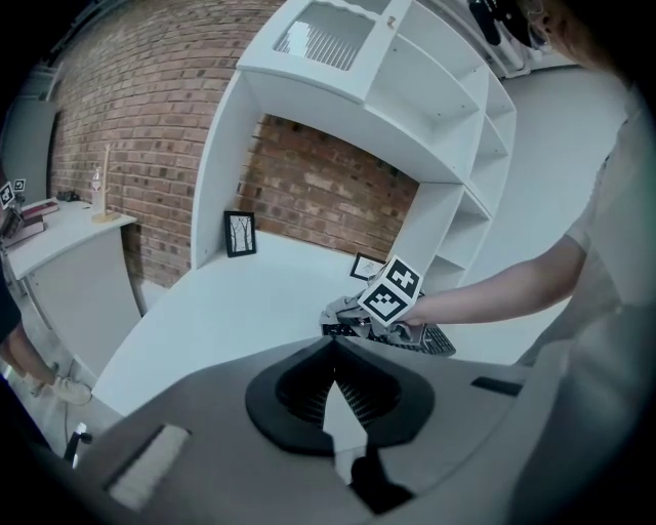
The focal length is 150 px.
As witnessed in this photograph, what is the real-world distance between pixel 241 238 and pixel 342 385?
1.802ft

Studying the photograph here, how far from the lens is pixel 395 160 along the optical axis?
0.498 m

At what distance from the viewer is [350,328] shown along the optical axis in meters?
0.337

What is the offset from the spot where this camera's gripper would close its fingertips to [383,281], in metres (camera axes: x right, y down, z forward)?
(0.069, -0.023, 0.105)

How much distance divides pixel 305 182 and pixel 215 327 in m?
0.587

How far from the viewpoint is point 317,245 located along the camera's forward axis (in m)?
0.719

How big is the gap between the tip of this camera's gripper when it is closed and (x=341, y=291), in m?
0.428

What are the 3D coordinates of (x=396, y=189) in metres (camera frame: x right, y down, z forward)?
(0.317, -0.343, 0.675)

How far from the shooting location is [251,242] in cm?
54.5

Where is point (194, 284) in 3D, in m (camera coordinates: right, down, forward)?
(-0.327, 0.059, 0.300)

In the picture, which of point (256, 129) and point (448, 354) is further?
point (256, 129)

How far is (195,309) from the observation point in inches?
9.72

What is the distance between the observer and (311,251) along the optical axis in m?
0.640

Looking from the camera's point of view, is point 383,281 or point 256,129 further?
point 256,129

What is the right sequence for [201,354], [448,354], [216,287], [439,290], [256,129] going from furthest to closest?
[439,290] > [256,129] > [448,354] > [216,287] > [201,354]

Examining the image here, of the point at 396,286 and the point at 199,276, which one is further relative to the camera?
the point at 199,276

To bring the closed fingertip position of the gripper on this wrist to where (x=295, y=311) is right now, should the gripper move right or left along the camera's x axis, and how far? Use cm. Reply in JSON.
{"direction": "left", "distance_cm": 9.3}

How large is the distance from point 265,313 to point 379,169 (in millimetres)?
711

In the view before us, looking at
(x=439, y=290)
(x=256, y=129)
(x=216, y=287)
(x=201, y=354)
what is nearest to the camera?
(x=201, y=354)

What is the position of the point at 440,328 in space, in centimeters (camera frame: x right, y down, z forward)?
(44.0, 27.5, 51.3)

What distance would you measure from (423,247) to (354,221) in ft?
1.071

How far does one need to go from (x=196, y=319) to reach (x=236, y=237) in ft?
1.078

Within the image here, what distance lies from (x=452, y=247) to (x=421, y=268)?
32.2 cm

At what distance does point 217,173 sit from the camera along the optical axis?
12.80 inches

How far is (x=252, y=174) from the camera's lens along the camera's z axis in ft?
1.775

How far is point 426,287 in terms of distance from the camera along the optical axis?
2.465ft

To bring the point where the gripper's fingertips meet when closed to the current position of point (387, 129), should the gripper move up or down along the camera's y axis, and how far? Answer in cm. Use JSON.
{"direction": "up", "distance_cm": 39.6}
